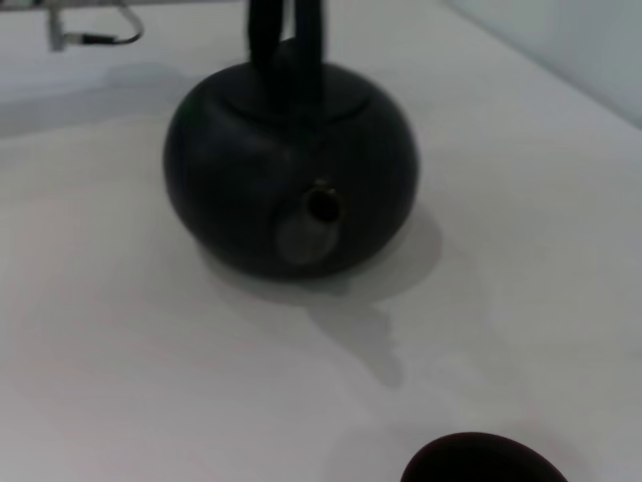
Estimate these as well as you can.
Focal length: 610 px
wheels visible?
no
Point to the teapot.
(292, 166)
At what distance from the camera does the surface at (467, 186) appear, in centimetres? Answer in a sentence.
It's about 40.4 cm away.
